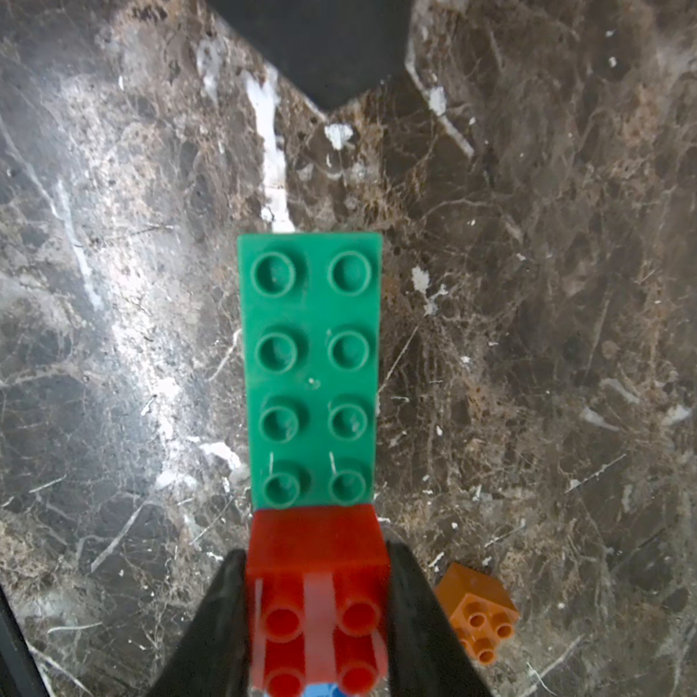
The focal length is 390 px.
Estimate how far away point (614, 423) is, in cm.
19.2
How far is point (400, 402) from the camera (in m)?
0.180
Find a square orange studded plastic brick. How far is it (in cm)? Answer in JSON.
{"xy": [480, 608], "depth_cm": 18.8}
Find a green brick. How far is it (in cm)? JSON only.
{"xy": [309, 279], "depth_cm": 8.4}
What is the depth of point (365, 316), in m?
0.087
